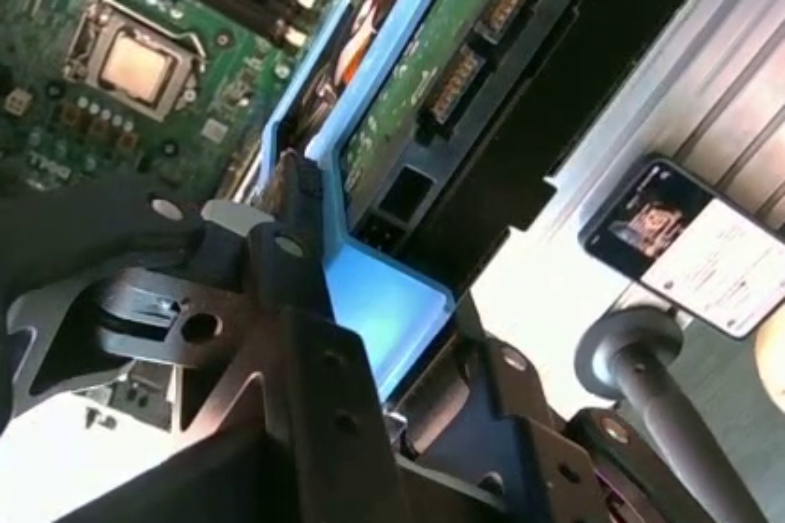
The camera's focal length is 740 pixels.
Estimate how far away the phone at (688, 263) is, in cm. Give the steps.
True size: about 7.7 cm
Opposite edges: (665, 299), (728, 201)
Size in the image = sqrt((728 - 665)^2 + (299 - 201)^2) = 117 px
Distance = focal length * true size / size in the image = 740 * 7.7 / 117 = 48.7 cm
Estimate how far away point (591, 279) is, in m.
0.52
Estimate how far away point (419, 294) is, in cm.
13.2
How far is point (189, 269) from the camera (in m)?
0.11
